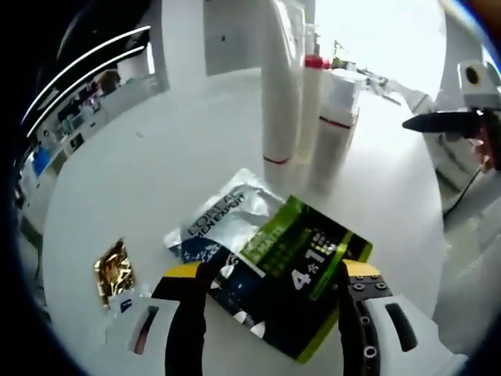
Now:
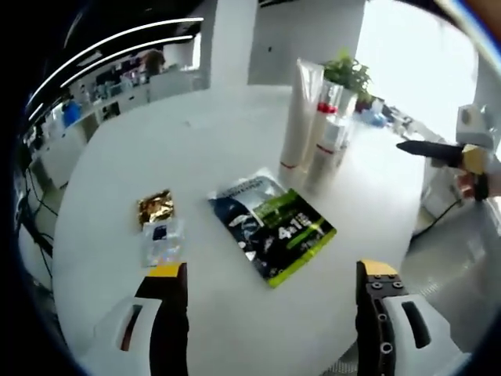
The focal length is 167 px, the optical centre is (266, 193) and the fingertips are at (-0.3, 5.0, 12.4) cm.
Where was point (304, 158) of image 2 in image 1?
[298, 143]
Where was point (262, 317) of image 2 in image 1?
out of view
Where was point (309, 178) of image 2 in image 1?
[315, 171]
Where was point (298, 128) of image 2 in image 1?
[285, 97]
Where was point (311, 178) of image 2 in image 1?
[319, 170]
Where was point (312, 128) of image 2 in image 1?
[304, 95]
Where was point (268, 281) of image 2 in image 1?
[295, 357]
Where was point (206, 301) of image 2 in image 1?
out of view
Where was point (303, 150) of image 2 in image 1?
[296, 131]
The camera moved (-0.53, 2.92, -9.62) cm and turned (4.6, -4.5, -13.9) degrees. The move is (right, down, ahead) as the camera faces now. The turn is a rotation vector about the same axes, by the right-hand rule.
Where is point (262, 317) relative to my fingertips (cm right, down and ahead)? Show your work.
Same point in image 1: out of view, so can't triangulate
Estimated depth ≈ 13.0 cm
Right of the camera ≈ -0.4 cm
Down from the camera ≈ 12.3 cm
From the fingertips = (right, down, depth) − fingertips = (-0.4, 12.3, 13.0) − (-0.3, 5.0, 12.4) = (-0.1, 7.3, 0.6) cm
Would closing now pinch that exact spot? no
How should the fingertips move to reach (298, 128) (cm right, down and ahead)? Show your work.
Same point in image 1: (285, 97)
Lens distortion: noticeable, but triangulation still works here
Corrected for the turn = (285, 97) rotated by (-4.6, 4.5, 13.9) degrees = (318, 121)
Shift in x = 318 − 298 = 20 px
Pixels from centre = 318 − 266 = 52 px
Depth = (focal length × move right − pixels from centre × move ahead) ÷ shift = (167 × (-0.53) − 52 × (-9.62)) ÷ 20 = (-88.51 − (-500.24)) ÷ 20 = 411.73 ÷ 20 = 20.6 cm
Right of the camera ≈ 4.3 cm
Down from the camera ≈ -8.5 cm
From the fingertips = (right, down, depth) − fingertips = (4.3, -8.5, 20.6) − (-0.3, 5.0, 12.4) = (4.6, -13.5, 8.2) cm
Would closing now pinch that exact spot? no
